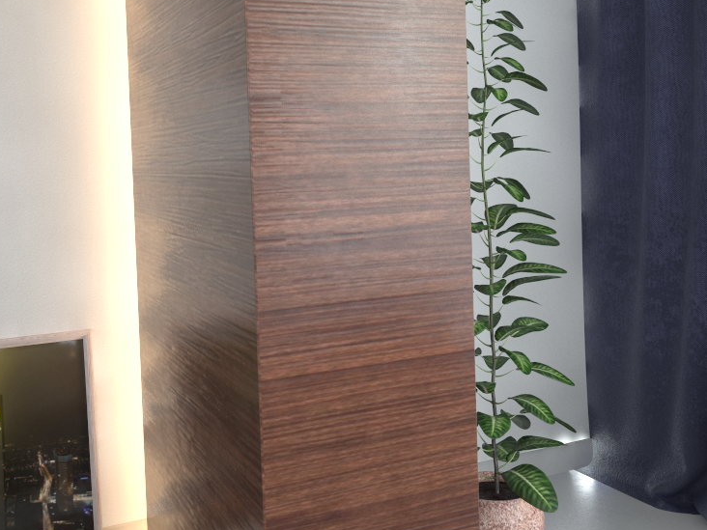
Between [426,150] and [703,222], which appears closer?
[426,150]

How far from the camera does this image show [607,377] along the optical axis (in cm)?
312

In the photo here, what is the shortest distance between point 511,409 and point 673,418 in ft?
1.78

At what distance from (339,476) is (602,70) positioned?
6.26 ft

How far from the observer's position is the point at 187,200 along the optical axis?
1.89m

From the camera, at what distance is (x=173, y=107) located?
195 centimetres

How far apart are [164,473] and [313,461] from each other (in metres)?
0.83

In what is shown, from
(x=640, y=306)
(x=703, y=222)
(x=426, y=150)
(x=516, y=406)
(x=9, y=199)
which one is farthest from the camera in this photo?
(x=516, y=406)

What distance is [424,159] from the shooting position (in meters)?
1.63

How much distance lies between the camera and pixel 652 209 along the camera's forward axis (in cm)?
279

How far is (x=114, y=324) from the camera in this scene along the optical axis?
257 centimetres

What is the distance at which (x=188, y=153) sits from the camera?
185 cm

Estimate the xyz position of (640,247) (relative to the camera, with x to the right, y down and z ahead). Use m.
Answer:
(0.97, -0.06, 2.88)

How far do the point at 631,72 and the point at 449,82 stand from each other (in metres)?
1.48

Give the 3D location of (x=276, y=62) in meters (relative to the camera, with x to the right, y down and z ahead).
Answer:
(-0.14, -0.36, 1.49)

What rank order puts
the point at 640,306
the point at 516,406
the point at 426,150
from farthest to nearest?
the point at 516,406, the point at 640,306, the point at 426,150

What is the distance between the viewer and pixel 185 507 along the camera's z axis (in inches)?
82.6

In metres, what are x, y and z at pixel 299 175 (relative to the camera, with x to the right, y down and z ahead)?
(-0.10, -0.16, 1.53)

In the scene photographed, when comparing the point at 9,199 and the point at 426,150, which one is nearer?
the point at 426,150

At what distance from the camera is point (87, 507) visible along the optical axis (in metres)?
2.54

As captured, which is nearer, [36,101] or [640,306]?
[36,101]

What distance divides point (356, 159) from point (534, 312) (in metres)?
1.69

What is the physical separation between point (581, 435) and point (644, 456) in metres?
0.27
